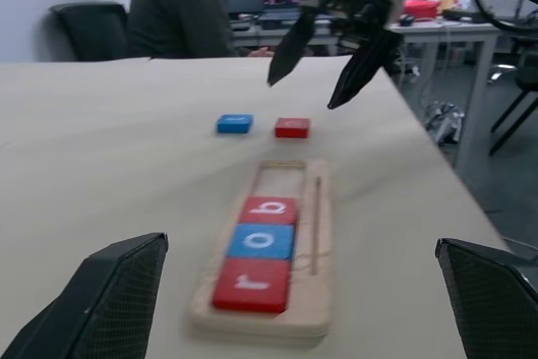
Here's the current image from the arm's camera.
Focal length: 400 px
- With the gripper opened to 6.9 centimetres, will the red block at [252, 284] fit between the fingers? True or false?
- true
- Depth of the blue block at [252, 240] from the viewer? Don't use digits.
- twenty centimetres
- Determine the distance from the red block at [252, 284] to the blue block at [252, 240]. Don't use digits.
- three centimetres
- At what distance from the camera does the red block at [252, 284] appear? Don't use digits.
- seventeen centimetres
